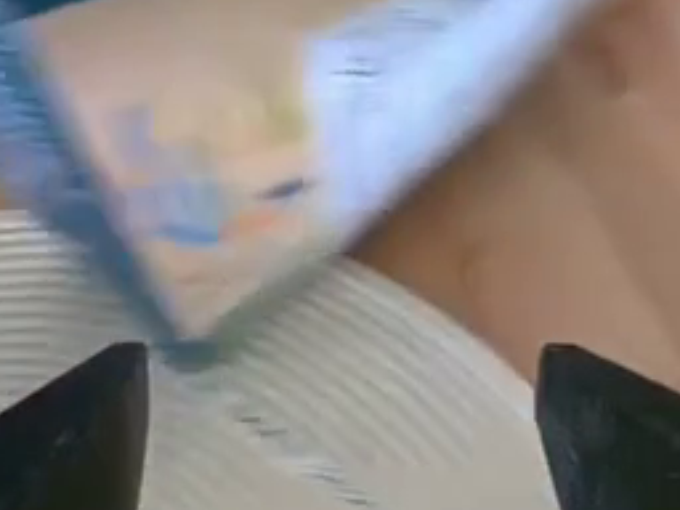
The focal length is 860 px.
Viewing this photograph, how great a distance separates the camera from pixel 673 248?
0.276 metres

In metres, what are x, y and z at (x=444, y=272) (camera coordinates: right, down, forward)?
(0.032, 0.005, 0.271)

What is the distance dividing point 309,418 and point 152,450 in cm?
4.4

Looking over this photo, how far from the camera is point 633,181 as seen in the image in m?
0.292

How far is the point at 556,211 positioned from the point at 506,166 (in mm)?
24

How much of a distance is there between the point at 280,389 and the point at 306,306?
2.9 cm

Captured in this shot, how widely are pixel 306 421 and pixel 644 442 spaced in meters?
0.165

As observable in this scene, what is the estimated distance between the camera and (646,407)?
3.46 inches

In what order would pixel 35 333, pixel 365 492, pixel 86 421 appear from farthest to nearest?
1. pixel 35 333
2. pixel 365 492
3. pixel 86 421

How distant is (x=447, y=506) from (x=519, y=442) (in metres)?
0.027

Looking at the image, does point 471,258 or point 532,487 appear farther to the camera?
point 471,258

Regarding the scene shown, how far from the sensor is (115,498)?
89mm

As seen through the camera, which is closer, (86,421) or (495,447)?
(86,421)

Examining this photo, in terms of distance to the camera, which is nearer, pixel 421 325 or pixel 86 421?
pixel 86 421

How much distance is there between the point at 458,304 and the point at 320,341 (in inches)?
1.71

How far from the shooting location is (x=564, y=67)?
1.067 ft

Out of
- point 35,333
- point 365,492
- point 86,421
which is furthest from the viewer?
point 35,333

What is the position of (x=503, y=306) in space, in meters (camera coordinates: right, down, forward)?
(0.048, 0.015, 0.264)

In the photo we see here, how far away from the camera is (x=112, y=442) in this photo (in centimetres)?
8.7

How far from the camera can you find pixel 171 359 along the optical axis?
25.3 centimetres

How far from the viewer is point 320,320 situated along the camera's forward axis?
262 millimetres

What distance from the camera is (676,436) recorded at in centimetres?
8.1

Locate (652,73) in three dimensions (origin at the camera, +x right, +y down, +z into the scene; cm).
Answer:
(11.3, -6.7, 32.2)
